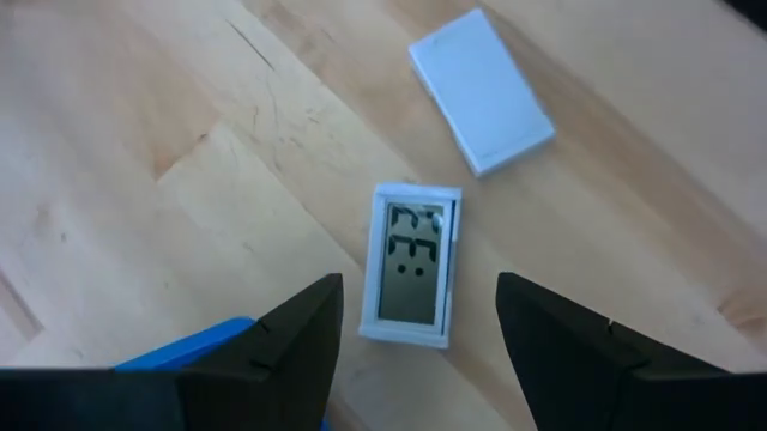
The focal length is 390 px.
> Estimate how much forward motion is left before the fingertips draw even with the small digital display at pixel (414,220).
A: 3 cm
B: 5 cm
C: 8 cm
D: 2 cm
B
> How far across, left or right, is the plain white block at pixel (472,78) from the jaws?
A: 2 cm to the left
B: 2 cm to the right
B
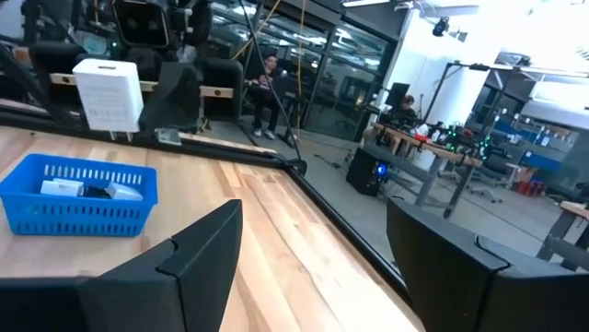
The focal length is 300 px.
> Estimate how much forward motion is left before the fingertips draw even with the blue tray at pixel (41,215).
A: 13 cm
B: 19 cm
B
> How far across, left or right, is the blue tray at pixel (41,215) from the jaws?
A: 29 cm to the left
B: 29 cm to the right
A
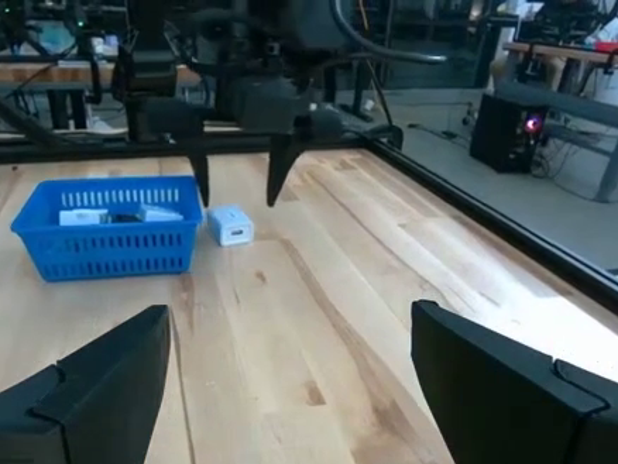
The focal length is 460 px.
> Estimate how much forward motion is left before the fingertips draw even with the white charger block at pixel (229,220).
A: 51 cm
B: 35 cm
B
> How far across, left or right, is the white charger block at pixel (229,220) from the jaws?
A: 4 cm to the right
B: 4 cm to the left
B
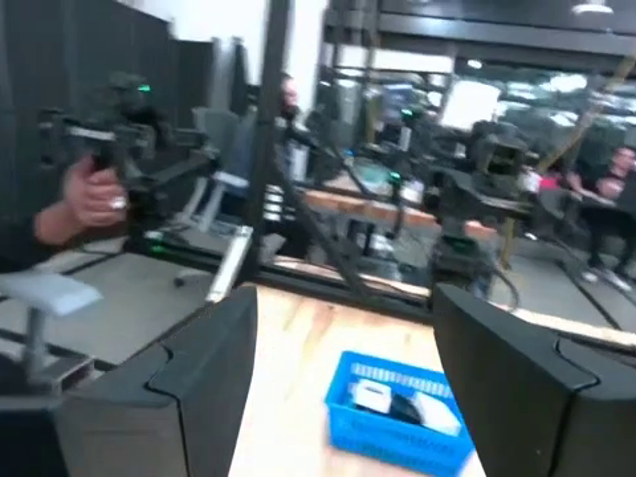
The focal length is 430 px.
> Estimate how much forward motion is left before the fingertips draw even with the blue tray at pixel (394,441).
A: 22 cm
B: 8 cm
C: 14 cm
A
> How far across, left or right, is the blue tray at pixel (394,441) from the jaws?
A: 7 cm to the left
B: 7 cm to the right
B
